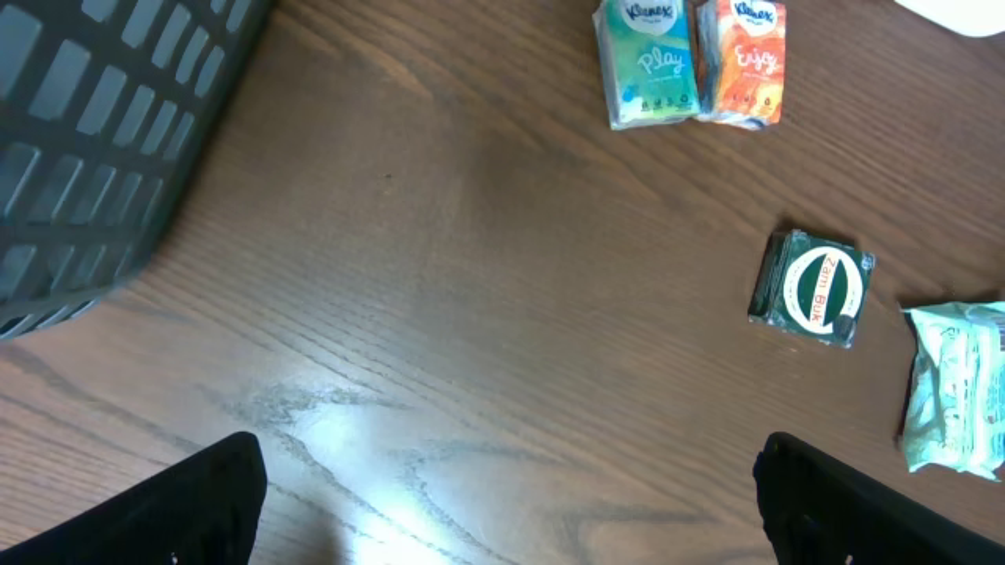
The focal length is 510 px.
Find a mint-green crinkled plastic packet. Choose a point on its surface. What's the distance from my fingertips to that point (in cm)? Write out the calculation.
Where the fingertips would meet: at (501, 464), depth ≈ 9.5 cm
Mint-green crinkled plastic packet: at (953, 422), depth ≈ 35.1 cm
Forward = object depth − fingertip depth = 35.1 − 9.5 = 25.6 cm
Right of the fingertips ≈ 31.2 cm
Down from the fingertips ≈ 6.3 cm
Total distance = √(forward² + right² + down²) = √(25.6² + 31.2² + 6.3²) = 40.8 cm
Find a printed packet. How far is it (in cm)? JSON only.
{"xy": [741, 24], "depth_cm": 30.2}
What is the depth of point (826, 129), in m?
0.347
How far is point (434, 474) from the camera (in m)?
0.324
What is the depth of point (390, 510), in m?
0.322
